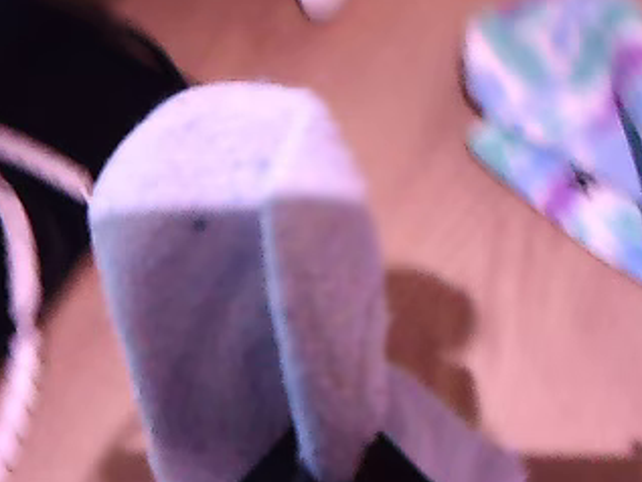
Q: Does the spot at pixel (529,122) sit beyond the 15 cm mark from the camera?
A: Yes.
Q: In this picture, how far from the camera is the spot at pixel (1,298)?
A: 40.4 cm.
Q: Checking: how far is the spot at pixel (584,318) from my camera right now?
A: 35.6 cm.
